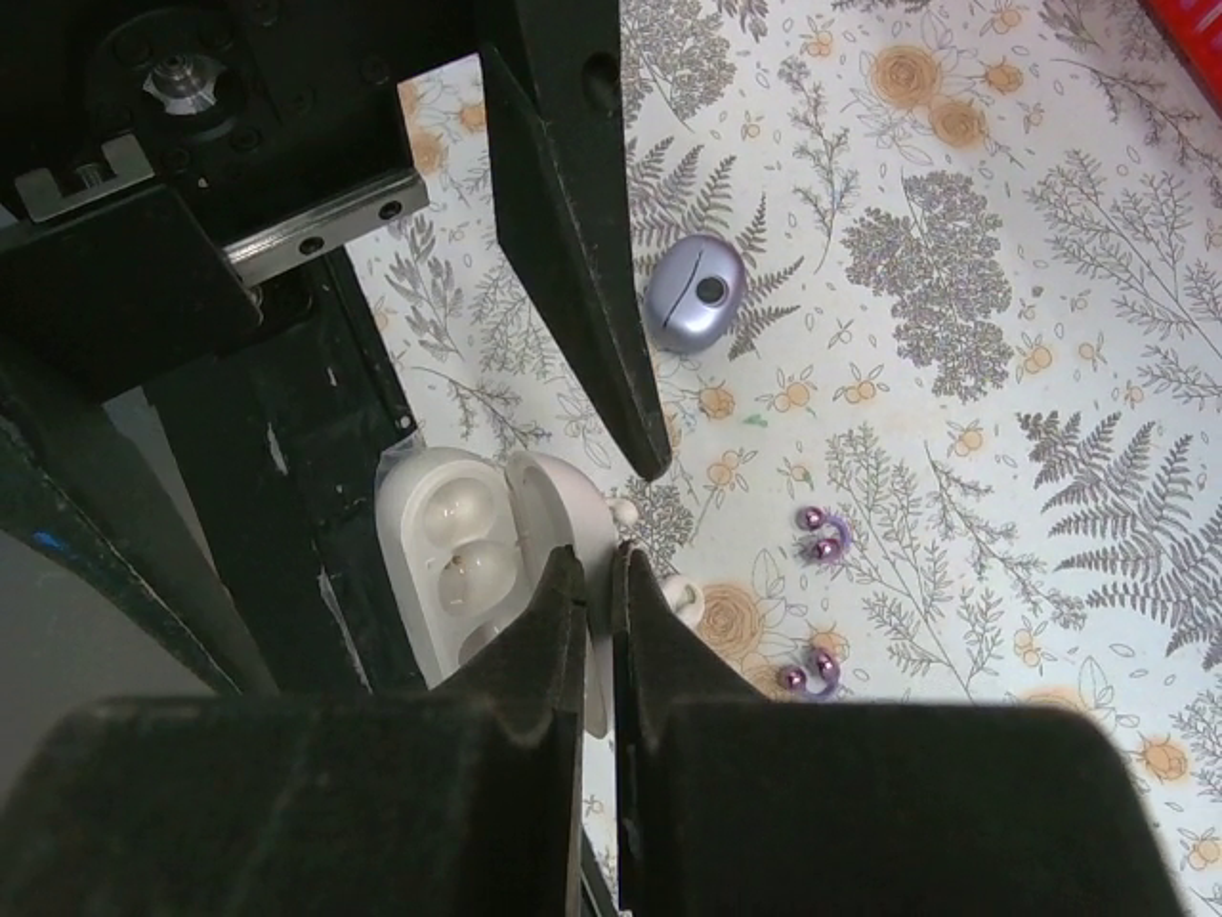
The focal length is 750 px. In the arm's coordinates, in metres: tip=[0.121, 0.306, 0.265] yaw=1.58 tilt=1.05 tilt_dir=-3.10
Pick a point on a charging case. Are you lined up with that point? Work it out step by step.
Charging case: at (468, 526)
Going straight down, the gripper lands at: (640, 587)
Offset right in the image ~ -0.026 m
Offset up in the image ~ 0.006 m
Image right, in the arm's axes = (cos(yaw), sin(yaw)) = (cos(1.58), sin(1.58)) = (-0.009, 1.000)
Image up, in the arm's axes = (-sin(yaw), cos(yaw)) = (-1.000, -0.009)
Move = offset right * image right + offset up * image up = -0.026 * (-0.009, 1.000) + 0.006 * (-1.000, -0.009) = (-0.006, -0.026) m
Goal = tip + move = (0.121, 0.306) + (-0.006, -0.026) = (0.115, 0.280) m
Distance to move = sqrt((-0.006)**2 + (-0.026)**2) = 0.027 m
Lined up (within 0.02 m)? 0.027 >= 0.02, so no
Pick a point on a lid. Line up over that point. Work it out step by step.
Lid: at (558, 505)
Going straight down, the gripper lands at: (640, 587)
Offset right in the image ~ -0.008 m
Offset up in the image ~ 0.010 m
Image right, in the arm's axes = (cos(yaw), sin(yaw)) = (cos(1.58), sin(1.58)) = (-0.009, 1.000)
Image up, in the arm's axes = (-sin(yaw), cos(yaw)) = (-1.000, -0.009)
Move = offset right * image right + offset up * image up = -0.008 * (-0.009, 1.000) + 0.010 * (-1.000, -0.009) = (-0.010, -0.008) m
Goal = tip + move = (0.121, 0.306) + (-0.010, -0.008) = (0.111, 0.298) m
Distance to move = sqrt((-0.010)**2 + (-0.008)**2) = 0.013 m
Lined up before moving (within 0.02 m)? 0.013 < 0.02, so yes
